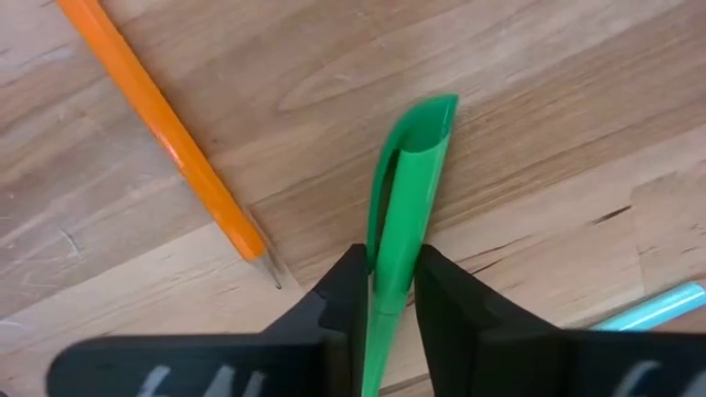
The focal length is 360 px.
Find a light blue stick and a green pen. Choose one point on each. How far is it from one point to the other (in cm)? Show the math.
Light blue stick: pixel (653, 307), depth ≈ 12.0 cm
Green pen: pixel (407, 188), depth ≈ 9.5 cm
Difference in the image plane ≈ 9.6 cm
Depth difference = 12.0 - 9.5 = 2.5 cm
Distance = √(difference in the image plane² + depth difference²) = √(9.6² + 2.5²) = 9.9 cm
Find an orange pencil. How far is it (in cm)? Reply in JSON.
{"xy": [167, 132], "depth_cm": 8.8}
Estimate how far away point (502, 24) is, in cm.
8.6
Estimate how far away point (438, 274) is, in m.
0.08
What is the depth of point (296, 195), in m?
0.10
